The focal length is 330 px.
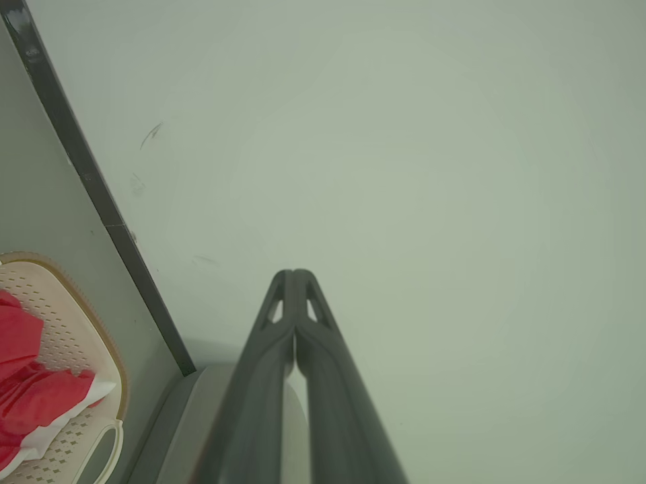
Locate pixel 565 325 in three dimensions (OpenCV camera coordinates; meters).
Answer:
(0.467, 0.162, 0.661)

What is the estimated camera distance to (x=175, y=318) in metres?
0.767

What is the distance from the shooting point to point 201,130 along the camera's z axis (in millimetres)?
520

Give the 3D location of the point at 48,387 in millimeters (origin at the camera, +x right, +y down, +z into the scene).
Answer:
(-325, 174, 361)

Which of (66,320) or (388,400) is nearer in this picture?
(66,320)

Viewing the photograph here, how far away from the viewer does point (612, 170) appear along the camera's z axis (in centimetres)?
49.5

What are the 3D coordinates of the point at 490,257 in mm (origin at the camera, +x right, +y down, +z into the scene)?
(292, 27, 599)

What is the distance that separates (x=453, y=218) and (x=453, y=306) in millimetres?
196

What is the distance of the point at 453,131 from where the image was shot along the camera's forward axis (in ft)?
1.616

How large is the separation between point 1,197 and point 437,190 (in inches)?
25.73

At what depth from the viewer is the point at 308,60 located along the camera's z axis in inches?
18.04

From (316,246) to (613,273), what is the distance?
20.29 inches

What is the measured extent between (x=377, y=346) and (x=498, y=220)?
36.9 centimetres

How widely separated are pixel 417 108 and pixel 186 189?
40.9 cm

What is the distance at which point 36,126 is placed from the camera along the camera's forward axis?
48.3 cm

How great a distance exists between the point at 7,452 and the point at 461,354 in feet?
2.497

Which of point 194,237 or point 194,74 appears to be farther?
point 194,237

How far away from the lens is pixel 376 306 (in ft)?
2.262

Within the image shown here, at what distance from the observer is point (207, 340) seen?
2.617 feet

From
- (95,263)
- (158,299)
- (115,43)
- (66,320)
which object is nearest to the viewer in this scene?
(66,320)

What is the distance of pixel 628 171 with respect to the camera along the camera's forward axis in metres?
0.493

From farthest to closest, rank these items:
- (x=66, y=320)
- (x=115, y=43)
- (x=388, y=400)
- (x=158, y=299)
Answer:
(x=388, y=400), (x=158, y=299), (x=115, y=43), (x=66, y=320)

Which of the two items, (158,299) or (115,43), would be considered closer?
(115,43)
